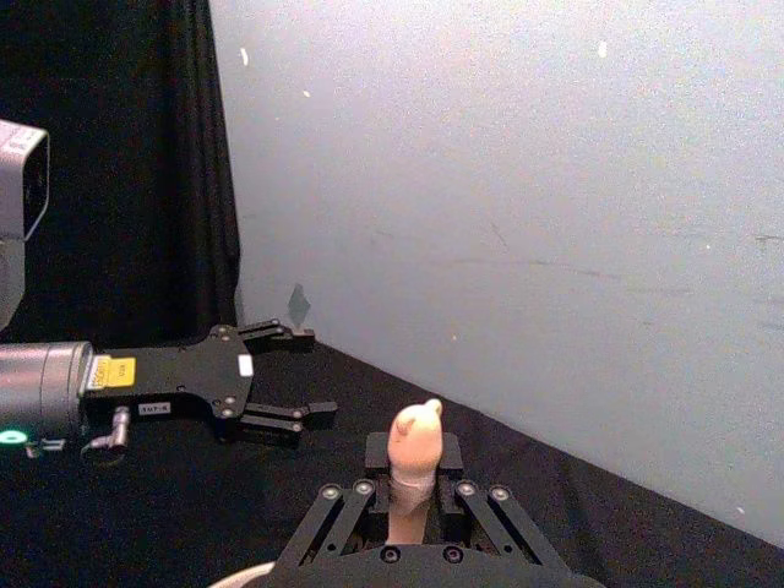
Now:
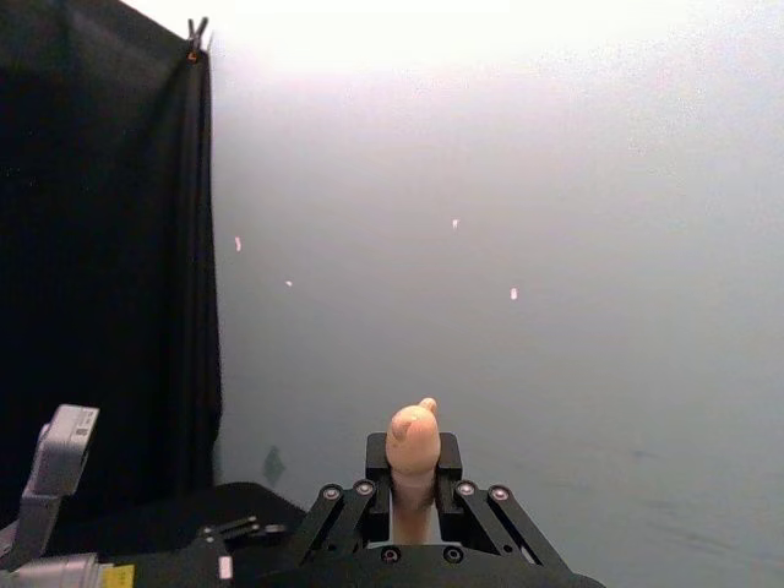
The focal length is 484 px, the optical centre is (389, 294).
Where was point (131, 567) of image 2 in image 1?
[132, 360]
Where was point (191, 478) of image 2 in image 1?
[214, 323]
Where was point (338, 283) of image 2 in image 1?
[366, 81]
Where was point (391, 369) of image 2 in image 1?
[432, 177]
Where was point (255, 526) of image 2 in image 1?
[279, 329]
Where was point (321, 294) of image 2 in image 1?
[345, 99]
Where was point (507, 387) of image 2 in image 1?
[584, 177]
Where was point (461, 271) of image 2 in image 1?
[528, 31]
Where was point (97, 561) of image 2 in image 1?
[91, 351]
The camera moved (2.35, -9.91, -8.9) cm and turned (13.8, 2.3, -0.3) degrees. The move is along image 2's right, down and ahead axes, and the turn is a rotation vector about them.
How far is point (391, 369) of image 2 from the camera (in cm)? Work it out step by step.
Same point in image 1: (432, 177)
Lens distortion: small
With the camera's turn undone = (432, 177) rotated by (-13.8, -2.3, 0.3) degrees = (412, 296)
Disparity in y = 296 - 369 = -73 px
Pixels from centre = 296 - 294 = 2 px
Depth = (focal length * move down - pixels from centre * move ahead) / disparity = (484 * (-9.91) - 2 * (-8.9)) / (-73) = (-4796.44 - (-17.8)) / (-73) = -4778.64 / (-73) = 65.5 cm
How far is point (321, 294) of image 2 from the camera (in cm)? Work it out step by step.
Same point in image 1: (345, 99)
Lens distortion: small
With the camera's turn undone = (345, 99) rotated by (-13.8, -2.3, 0.3) degrees = (329, 224)
Disparity in y = 224 - 294 = -70 px
Pixels from centre = 224 - 294 = -70 px
Depth = (focal length * move down - pixels from centre * move ahead) / disparity = (484 * (-9.91) - (-70) * (-8.9)) / (-70) = (-4796.44 - 623) / (-70) = -5419.44 / (-70) = 77.4 cm
